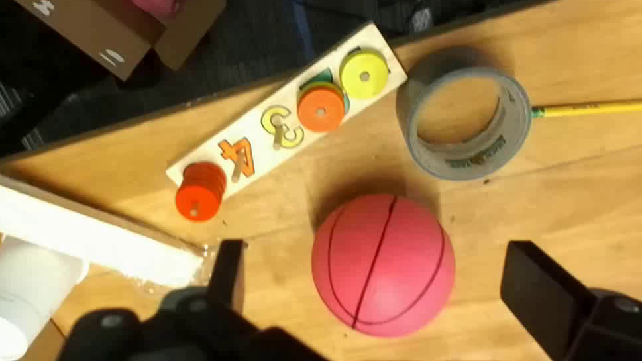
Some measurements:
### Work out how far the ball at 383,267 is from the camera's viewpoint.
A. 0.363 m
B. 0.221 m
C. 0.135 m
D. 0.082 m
A. 0.363 m

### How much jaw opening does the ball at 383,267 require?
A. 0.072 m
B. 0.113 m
B. 0.113 m

